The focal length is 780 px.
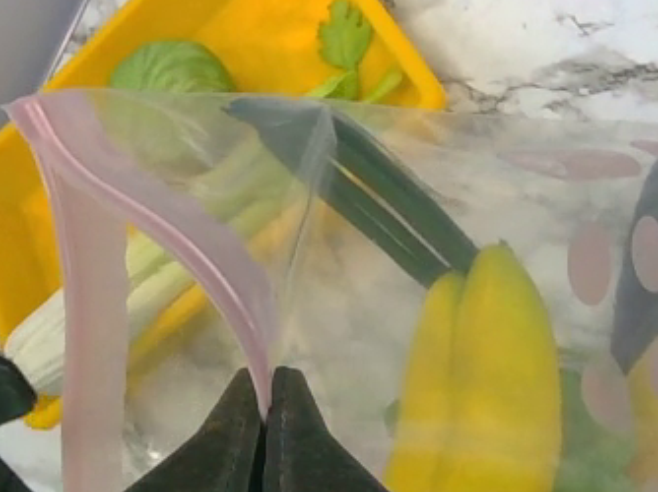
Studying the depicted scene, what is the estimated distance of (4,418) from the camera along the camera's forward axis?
189 millimetres

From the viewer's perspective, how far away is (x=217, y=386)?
547mm

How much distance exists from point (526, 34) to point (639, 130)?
4.04 inches

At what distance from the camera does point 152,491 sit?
84mm

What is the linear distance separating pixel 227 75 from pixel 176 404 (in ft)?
0.786

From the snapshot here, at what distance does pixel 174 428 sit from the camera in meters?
0.556

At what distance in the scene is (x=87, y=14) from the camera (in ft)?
2.321

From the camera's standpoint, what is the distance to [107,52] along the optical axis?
601 mm

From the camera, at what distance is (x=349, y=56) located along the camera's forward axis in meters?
0.549

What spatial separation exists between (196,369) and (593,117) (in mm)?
318

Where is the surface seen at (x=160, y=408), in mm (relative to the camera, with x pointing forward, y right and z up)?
(567, -125, -121)

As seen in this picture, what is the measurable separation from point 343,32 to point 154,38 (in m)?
0.159

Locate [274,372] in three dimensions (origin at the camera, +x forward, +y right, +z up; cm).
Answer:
(13.5, -1.0, -2.2)

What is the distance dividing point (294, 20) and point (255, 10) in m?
0.040

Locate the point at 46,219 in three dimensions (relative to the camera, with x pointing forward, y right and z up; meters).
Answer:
(0.675, -0.249, 0.023)

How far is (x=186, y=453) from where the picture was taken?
97mm

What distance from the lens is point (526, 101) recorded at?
1.593ft

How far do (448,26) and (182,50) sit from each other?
18.0 cm
